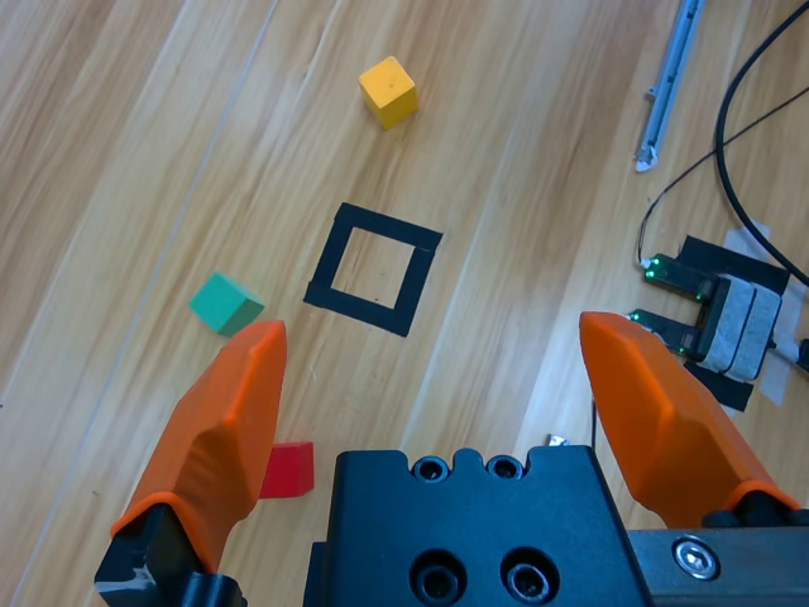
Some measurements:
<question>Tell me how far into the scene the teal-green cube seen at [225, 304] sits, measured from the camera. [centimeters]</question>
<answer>43.0 cm</answer>
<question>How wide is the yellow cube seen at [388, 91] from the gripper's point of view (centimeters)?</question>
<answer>4.7 cm</answer>
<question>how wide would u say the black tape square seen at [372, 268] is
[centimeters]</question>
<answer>10.0 cm</answer>
